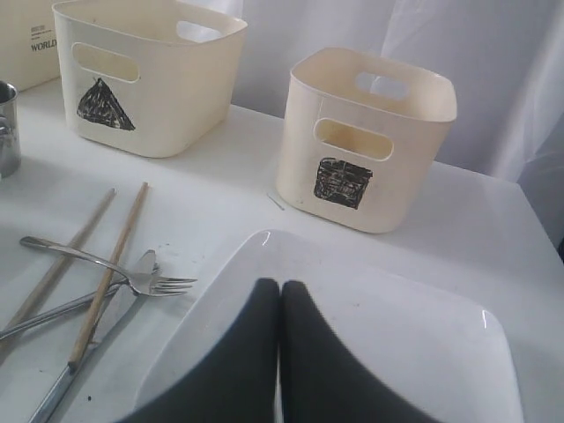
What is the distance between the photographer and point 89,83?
49.6cm

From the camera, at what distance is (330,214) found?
1.556 feet

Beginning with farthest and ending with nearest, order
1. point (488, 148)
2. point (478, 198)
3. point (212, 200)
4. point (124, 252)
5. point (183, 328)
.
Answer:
point (488, 148)
point (478, 198)
point (212, 200)
point (124, 252)
point (183, 328)

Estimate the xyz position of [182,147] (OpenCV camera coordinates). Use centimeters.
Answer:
(-12.5, -5.8, 55.1)

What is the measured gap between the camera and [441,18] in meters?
0.673

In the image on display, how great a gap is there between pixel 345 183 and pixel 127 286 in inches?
8.97

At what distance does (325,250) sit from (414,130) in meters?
0.137

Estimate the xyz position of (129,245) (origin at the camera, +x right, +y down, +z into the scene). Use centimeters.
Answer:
(-13.8, 4.8, 39.6)

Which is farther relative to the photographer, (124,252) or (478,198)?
(478,198)

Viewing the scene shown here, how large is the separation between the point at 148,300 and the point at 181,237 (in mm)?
86

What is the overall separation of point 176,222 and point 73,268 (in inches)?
4.17

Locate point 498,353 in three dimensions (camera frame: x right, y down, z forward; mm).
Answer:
(167, 124, 338)

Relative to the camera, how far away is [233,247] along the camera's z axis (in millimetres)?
416

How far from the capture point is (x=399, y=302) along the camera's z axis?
1.241 feet

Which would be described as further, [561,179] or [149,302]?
[561,179]

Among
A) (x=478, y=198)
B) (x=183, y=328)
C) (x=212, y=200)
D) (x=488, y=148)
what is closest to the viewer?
(x=183, y=328)

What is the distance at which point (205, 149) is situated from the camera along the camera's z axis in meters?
0.590

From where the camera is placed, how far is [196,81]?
20.11 inches

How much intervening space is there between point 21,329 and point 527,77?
73.5 centimetres

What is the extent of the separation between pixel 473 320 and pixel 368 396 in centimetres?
34.2

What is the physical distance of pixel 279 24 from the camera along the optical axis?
727 millimetres

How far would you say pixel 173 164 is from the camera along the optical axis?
1.769 ft

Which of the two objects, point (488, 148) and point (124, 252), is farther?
point (488, 148)
